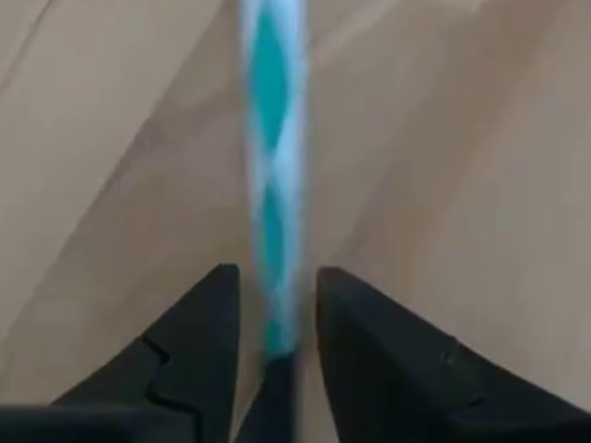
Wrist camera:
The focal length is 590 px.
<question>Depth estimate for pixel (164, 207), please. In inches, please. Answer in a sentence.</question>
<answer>The range from the camera to pixel (164, 207) is 4.5 in.</answer>
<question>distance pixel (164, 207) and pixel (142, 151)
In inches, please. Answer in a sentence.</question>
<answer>Between pixel (164, 207) and pixel (142, 151), the distance is 0.5 in.</answer>
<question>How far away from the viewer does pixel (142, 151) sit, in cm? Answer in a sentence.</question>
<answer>From the lens, pixel (142, 151) is about 11.3 cm away.</answer>
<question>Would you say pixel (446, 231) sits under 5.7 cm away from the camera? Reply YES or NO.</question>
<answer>NO</answer>
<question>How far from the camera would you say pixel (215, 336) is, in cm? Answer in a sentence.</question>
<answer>Pixel (215, 336) sits 7.6 cm from the camera.</answer>
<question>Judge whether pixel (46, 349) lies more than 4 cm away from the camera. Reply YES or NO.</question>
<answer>YES</answer>
